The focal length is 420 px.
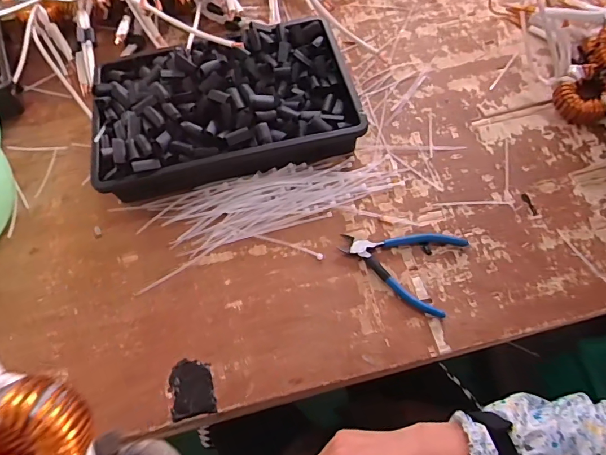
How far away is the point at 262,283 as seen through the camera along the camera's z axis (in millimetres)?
526

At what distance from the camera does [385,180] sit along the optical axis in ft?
1.905

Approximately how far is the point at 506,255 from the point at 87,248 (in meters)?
0.538

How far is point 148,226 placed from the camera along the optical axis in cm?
57.1

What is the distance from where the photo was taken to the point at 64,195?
60.3 cm

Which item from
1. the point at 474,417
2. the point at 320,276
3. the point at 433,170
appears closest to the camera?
the point at 474,417

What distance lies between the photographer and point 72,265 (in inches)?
21.83

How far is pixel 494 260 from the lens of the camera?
515 mm

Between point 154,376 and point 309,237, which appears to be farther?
point 309,237

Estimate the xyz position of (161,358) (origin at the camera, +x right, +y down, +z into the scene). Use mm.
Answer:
(-163, 150, 485)

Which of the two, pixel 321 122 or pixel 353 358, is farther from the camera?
pixel 321 122

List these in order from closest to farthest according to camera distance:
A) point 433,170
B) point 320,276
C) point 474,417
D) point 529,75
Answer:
point 474,417
point 320,276
point 433,170
point 529,75

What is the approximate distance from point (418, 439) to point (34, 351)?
1.422 ft

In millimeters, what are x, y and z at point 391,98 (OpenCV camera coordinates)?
(136, -198, 650)

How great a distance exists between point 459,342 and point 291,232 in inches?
9.42

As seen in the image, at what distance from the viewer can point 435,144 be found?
60.8cm

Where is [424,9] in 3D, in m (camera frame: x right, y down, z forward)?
(0.213, -0.381, 0.741)

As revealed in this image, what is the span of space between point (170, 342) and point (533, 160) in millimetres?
532

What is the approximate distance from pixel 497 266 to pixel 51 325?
1.791ft

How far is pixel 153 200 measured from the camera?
1.937ft

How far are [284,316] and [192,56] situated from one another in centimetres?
39.2

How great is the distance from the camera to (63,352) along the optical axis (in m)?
0.494
